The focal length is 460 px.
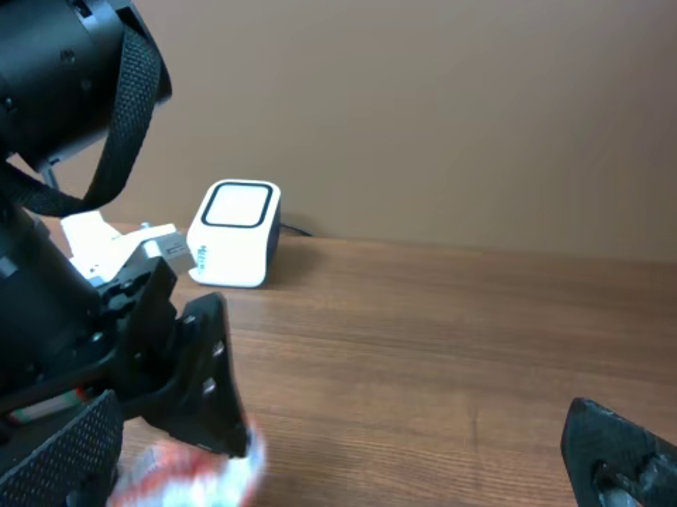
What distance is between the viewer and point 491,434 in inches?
13.11

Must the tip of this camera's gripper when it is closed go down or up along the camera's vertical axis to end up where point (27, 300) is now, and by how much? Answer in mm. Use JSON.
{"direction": "up", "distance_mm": 19}

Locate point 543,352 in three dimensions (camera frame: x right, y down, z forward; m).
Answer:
(0.191, 0.092, 0.422)

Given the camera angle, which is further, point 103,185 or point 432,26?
point 432,26

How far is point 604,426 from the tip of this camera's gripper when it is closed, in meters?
0.049

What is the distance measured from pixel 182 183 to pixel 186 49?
0.567 ft

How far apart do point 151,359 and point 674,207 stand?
25.09 inches

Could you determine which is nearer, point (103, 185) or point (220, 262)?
point (103, 185)

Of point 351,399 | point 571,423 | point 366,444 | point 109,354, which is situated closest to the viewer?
point 571,423

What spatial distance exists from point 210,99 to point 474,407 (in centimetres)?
46.7

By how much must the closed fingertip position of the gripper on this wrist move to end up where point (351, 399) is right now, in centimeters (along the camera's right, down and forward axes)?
(1.0, 8.1, 26.6)

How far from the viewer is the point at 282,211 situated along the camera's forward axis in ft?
2.071

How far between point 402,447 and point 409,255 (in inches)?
12.24

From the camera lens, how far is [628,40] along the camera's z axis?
1.610 ft

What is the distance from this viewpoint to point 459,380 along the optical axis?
38.4 cm

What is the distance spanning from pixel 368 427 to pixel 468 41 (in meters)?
0.425

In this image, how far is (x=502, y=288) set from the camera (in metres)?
0.528

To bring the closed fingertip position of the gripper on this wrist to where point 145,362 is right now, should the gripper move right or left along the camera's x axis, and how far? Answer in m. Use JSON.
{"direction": "left", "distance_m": 0.068}

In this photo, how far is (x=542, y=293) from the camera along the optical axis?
1.710ft

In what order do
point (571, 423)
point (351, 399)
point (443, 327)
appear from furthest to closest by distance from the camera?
1. point (443, 327)
2. point (351, 399)
3. point (571, 423)

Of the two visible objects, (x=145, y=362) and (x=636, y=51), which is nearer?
(x=145, y=362)

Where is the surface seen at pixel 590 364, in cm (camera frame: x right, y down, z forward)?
(22.7, 10.0, 40.9)

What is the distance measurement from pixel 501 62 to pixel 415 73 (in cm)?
9.7

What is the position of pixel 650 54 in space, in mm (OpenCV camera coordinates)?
(343, -219, 493)

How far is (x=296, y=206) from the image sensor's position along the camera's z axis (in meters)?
0.625

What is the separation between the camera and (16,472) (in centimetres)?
6.6

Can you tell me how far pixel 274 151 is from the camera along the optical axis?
595mm
